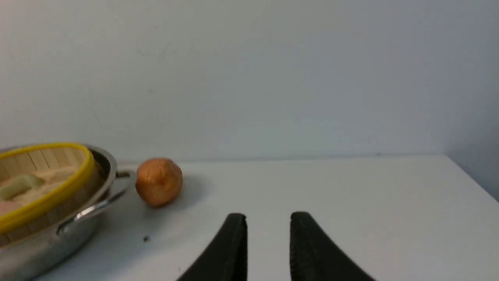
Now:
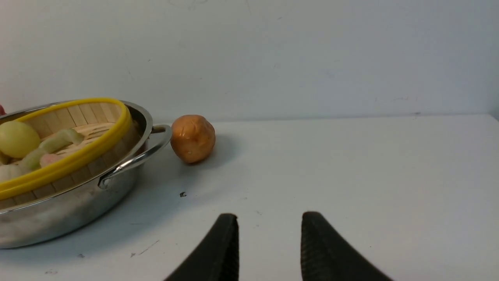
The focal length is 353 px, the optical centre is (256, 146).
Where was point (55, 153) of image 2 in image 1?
[12, 199]
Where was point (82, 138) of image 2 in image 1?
[42, 182]
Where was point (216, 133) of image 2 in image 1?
[184, 175]
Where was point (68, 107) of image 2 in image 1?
[29, 152]
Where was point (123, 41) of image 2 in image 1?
[89, 85]
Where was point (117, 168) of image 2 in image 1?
[77, 216]
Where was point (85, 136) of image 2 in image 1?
[46, 181]
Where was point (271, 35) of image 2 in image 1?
[237, 80]
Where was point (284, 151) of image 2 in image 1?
[250, 192]
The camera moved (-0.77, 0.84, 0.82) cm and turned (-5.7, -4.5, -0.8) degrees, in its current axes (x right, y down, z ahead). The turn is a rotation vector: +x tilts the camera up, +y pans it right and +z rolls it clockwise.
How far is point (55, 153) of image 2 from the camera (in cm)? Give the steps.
Same point in image 1: (12, 199)
Lens distortion: small
With the camera's turn undone = (12, 199) rotated by (5.7, 4.5, 0.8) degrees = (52, 159)
Parallax in y = 159 - 153 = 6 px, too small to triangulate
Depth by eye ~ 45.3 cm
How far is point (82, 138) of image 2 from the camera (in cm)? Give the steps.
Same point in image 1: (42, 182)
Lens distortion: small
With the camera's turn undone = (42, 182) rotated by (5.7, 4.5, 0.8) degrees = (79, 143)
Parallax in y = 143 - 138 = 5 px, too small to triangulate
Depth by eye ~ 47.5 cm
